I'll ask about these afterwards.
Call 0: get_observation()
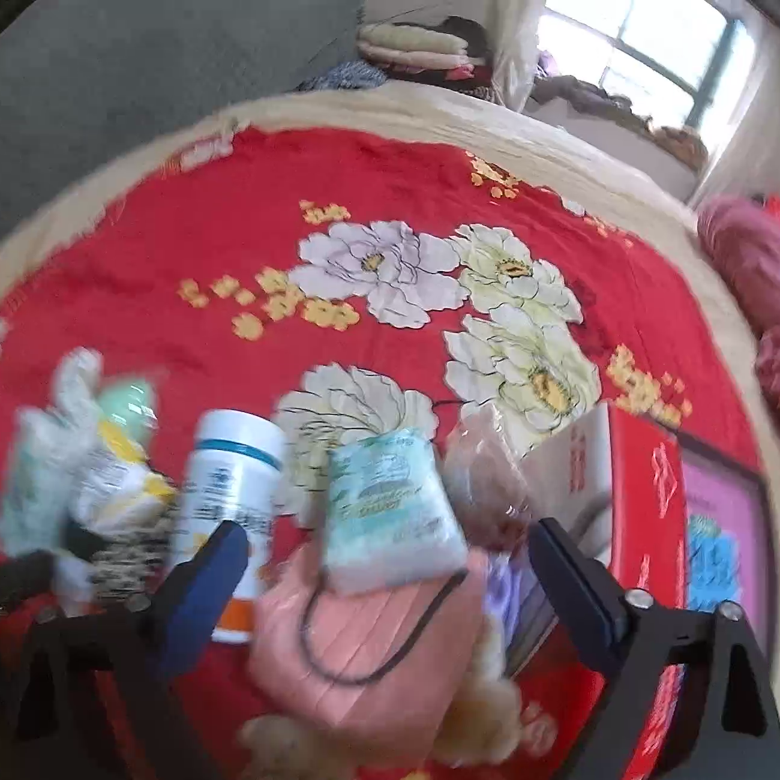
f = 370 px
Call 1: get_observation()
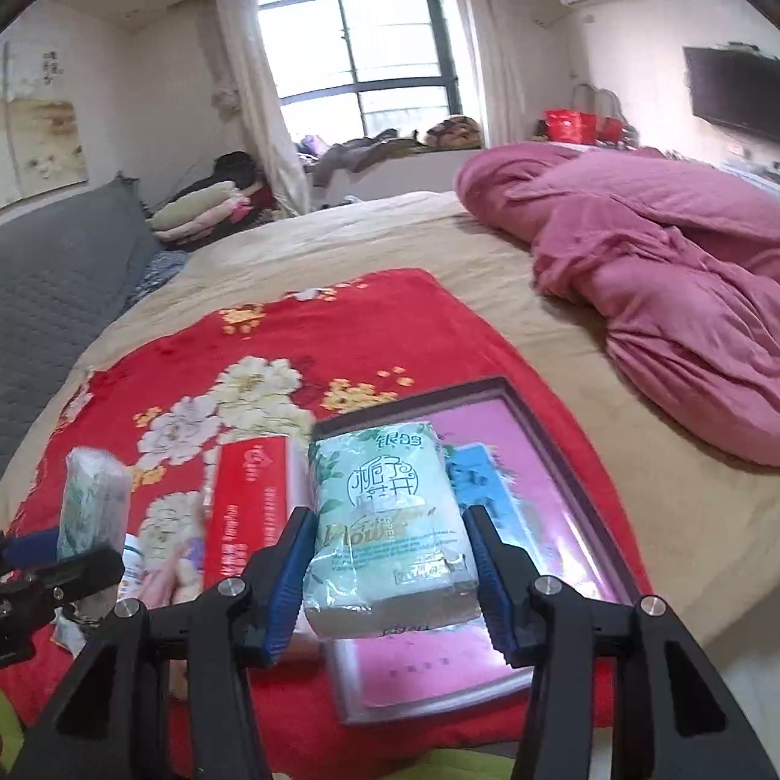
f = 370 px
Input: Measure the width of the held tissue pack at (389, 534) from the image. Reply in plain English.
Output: The estimated width of the held tissue pack at (389, 534) is 45 millimeters.
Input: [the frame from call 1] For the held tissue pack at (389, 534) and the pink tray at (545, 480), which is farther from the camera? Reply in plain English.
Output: Of the held tissue pack at (389, 534) and the pink tray at (545, 480), the more remote from the camera is the pink tray.
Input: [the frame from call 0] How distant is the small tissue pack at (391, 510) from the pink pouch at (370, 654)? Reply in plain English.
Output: Going straight from the pink pouch at (370, 654) to the small tissue pack at (391, 510) covers 58 millimeters.
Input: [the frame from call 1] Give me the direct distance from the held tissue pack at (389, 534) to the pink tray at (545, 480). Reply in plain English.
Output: The real-world distance between the held tissue pack at (389, 534) and the pink tray at (545, 480) is approximately 264 millimeters.
